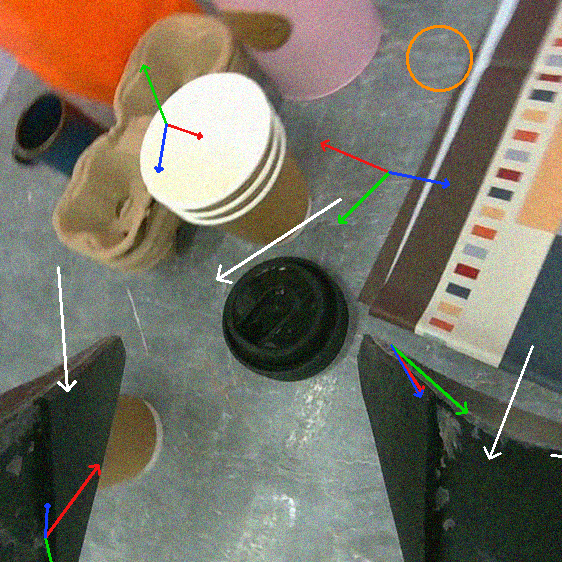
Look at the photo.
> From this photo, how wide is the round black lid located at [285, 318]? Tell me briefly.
The round black lid located at [285, 318] is approximately 89 millimeters in width.
